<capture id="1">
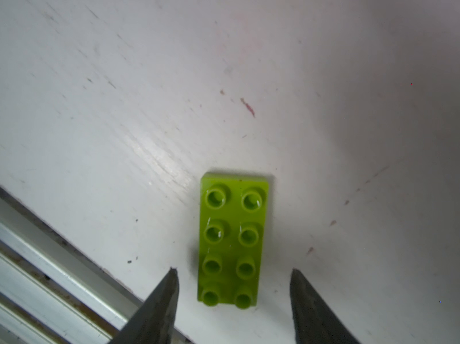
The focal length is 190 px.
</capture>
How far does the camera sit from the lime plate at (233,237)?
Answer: ~0.095 m.
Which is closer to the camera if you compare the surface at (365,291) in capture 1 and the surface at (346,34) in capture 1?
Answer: The surface at (346,34) in capture 1.
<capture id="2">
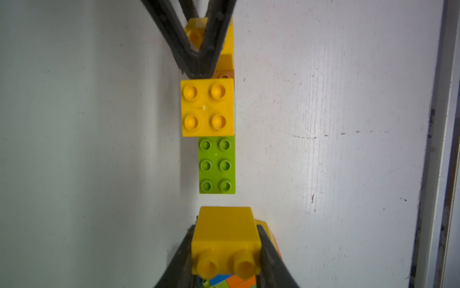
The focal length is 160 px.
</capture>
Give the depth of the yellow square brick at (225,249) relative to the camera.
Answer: ~0.071 m.
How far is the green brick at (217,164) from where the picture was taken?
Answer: ~0.110 m.
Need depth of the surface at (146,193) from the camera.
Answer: ~0.204 m.
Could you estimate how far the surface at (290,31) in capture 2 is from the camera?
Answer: ~0.179 m.
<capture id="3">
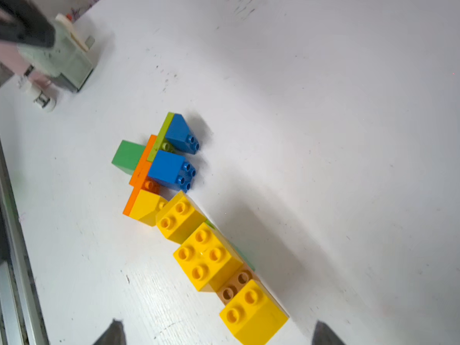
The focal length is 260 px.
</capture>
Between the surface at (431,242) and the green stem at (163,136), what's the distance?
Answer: ~0.279 m.
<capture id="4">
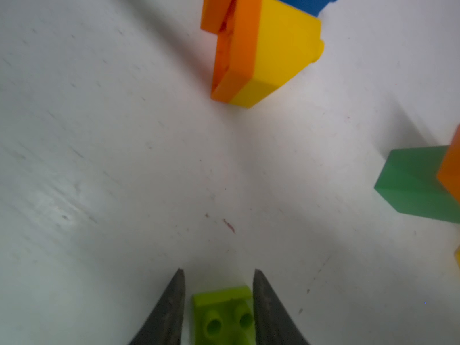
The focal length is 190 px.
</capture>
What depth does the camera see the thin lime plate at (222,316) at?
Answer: ~0.094 m.
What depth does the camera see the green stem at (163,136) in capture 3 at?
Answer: ~0.307 m.
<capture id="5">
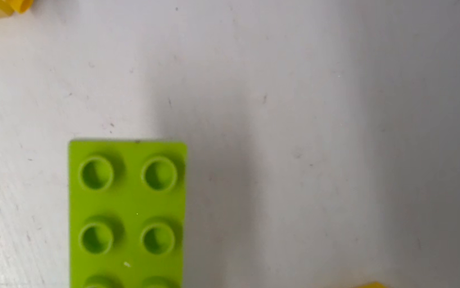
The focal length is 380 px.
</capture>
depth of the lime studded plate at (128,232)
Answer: ~0.096 m.
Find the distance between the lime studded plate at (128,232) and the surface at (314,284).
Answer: ~0.108 m.
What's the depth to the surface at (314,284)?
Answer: ~0.178 m.
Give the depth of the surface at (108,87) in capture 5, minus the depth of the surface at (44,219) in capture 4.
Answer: 0.073 m.
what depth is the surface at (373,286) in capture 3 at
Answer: ~0.227 m.
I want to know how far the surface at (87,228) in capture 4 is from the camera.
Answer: ~0.080 m.
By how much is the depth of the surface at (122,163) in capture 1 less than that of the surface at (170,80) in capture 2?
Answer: 0.095 m.
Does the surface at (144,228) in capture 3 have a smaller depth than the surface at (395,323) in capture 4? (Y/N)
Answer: N.
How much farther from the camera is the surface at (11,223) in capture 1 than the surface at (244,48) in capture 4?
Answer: 0.032 m.
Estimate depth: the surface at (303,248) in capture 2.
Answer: ~0.195 m.
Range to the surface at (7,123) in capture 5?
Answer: ~0.137 m.
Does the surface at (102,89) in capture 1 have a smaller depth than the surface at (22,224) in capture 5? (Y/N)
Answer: Y.
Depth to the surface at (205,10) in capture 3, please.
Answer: ~0.421 m.
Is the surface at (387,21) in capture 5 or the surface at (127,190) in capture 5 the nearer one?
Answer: The surface at (127,190) in capture 5.
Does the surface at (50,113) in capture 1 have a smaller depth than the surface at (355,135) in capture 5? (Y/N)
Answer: Y.
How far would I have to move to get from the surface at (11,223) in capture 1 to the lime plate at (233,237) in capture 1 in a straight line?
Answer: ~0.122 m.
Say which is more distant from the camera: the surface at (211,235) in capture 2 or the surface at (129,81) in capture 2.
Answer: The surface at (129,81) in capture 2.
